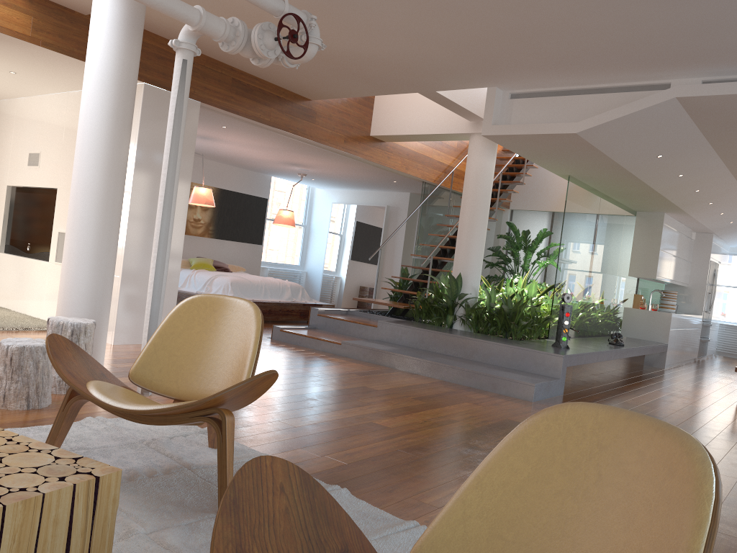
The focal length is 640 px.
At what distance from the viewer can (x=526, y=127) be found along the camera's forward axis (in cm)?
558

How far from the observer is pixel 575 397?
228 inches

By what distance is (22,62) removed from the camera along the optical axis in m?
5.30

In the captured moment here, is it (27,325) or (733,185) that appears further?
(733,185)

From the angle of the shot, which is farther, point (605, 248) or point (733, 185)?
point (605, 248)

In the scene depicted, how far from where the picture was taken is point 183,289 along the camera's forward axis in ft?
29.6

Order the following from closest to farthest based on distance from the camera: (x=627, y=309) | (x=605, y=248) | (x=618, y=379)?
(x=618, y=379), (x=605, y=248), (x=627, y=309)

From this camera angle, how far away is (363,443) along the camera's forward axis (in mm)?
3444

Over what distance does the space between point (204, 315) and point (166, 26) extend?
336 cm

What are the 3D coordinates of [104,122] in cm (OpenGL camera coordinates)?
(-170, 99, -411)

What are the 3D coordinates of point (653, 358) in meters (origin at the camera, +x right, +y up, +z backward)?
(4.17, -1.21, -9.36)

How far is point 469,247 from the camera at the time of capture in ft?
23.4

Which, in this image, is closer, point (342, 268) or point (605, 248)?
point (605, 248)

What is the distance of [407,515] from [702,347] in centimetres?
1077

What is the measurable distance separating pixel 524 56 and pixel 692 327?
7.66m

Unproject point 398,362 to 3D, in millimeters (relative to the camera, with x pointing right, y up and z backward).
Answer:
(287, -825, -6126)

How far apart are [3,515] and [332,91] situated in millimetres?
6115

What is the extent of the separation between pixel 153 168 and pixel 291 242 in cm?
699

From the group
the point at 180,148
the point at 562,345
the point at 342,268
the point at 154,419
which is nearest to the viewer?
the point at 154,419

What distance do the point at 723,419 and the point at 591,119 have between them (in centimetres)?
289

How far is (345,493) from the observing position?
2.64m

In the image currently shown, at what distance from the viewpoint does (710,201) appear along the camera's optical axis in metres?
8.60

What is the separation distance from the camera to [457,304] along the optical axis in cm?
708
